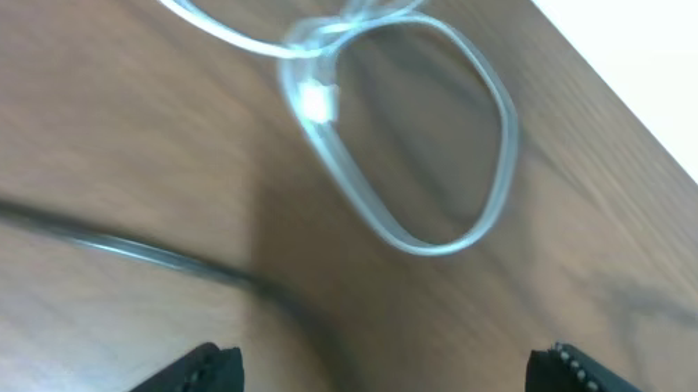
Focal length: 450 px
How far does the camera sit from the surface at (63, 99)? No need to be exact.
about 0.17m
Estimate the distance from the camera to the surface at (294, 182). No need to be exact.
about 0.19m
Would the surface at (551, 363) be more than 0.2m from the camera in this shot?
no
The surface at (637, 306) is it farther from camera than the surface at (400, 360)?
yes
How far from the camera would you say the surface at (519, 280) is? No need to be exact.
about 0.21m
